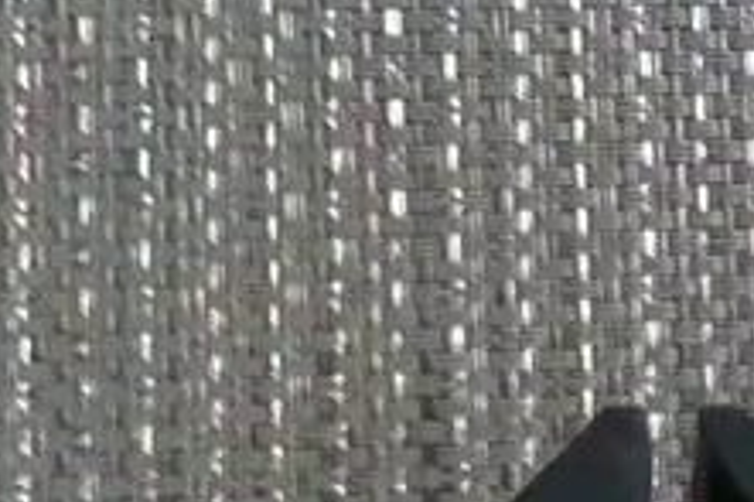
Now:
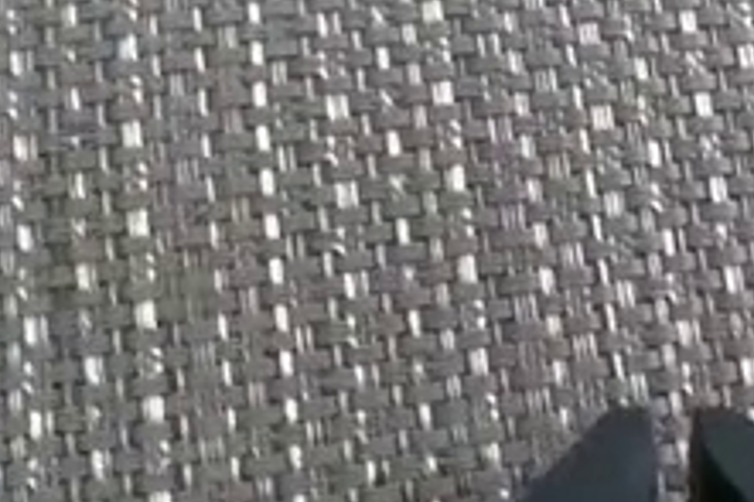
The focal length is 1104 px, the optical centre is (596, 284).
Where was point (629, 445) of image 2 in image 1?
on the gripper
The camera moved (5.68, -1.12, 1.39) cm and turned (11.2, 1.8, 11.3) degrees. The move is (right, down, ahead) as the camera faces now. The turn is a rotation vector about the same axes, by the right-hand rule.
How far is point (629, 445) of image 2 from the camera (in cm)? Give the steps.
In image 1: it moves with the camera, so can't triangulate
Estimated depth ~ 9.2 cm
